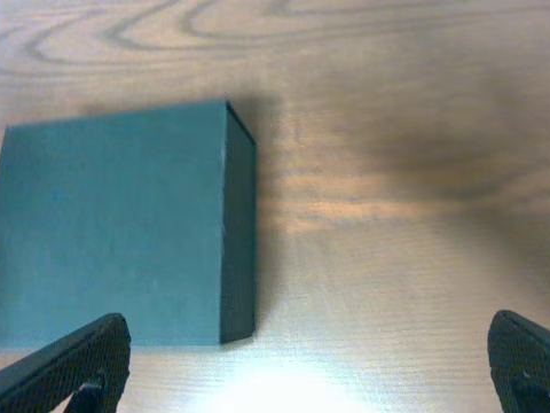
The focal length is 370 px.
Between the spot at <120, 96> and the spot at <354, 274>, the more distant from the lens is the spot at <120, 96>.
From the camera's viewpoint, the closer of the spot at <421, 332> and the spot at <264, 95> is the spot at <421, 332>.
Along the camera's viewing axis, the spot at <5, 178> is 32 cm out.
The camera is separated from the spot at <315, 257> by 32 cm.
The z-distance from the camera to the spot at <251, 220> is 33 cm.
